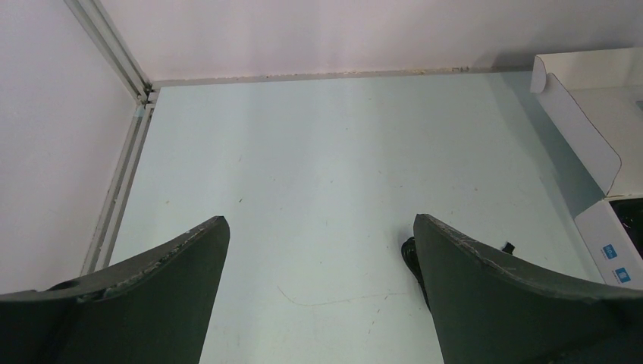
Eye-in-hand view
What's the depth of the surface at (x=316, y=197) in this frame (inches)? 19.0
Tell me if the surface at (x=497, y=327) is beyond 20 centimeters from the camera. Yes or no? no
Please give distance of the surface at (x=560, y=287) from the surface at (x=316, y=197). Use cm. 42.1
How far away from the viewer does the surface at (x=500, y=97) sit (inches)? 22.9
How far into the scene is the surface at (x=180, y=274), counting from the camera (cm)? 9.9
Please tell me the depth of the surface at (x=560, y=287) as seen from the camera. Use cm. 6.6
